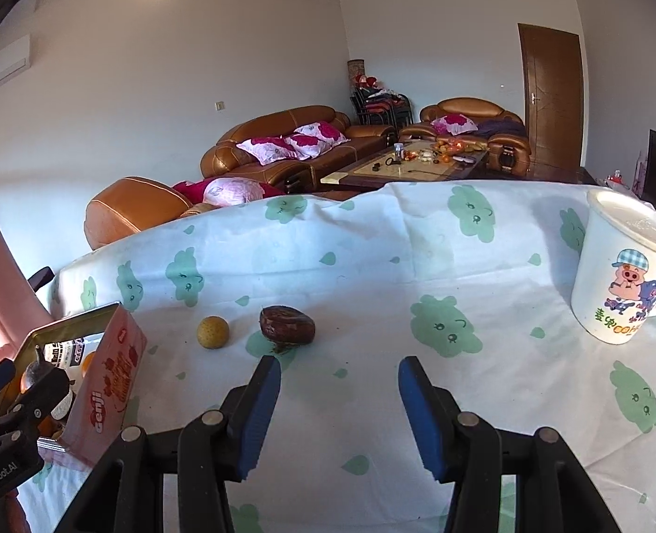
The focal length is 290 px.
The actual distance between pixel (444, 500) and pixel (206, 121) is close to 2.972 m.
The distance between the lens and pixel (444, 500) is 0.096 m.
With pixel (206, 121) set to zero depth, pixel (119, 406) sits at -2.176 m.
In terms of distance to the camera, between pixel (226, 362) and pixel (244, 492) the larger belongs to pixel (226, 362).
